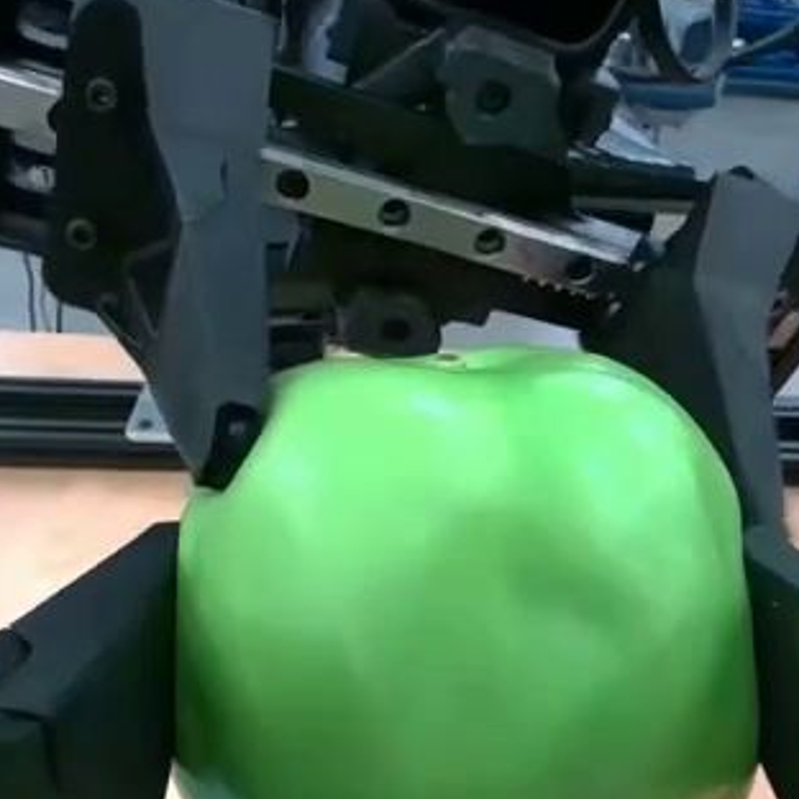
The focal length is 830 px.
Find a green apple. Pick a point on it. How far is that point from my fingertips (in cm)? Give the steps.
Where the fingertips would meet: at (468, 559), depth ≈ 11.0 cm
Green apple: at (467, 638), depth ≈ 7.9 cm
Ahead = object depth - fingertip depth = 7.9 - 11.0 = -3.1 cm
Right of the fingertips ≈ -0.3 cm
Down from the fingertips ≈ 0.2 cm
Distance = √(ahead² + right² + down²) = √((-3.1)² + (-0.3)² + 0.2²) = 3.1 cm
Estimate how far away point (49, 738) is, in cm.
6.2
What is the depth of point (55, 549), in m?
0.42
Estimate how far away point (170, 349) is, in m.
0.11
